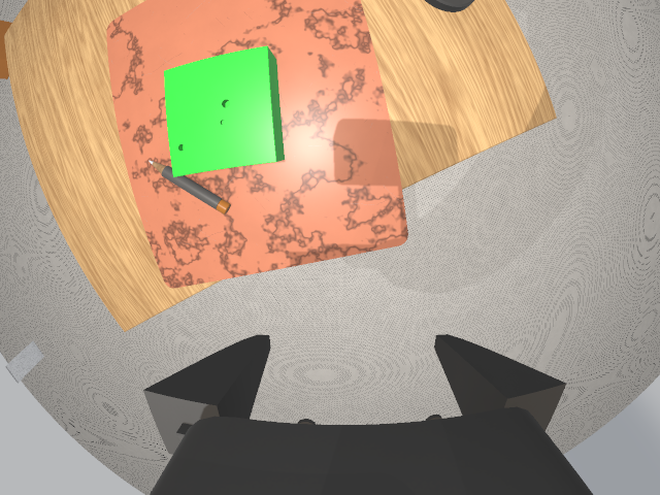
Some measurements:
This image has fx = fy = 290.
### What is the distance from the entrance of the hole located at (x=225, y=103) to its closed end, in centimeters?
1.1 centimetres

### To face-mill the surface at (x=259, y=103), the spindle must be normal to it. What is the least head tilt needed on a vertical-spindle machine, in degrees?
0°

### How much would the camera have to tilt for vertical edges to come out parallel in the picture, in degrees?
70°

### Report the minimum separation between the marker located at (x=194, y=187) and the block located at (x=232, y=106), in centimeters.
0.9 centimetres

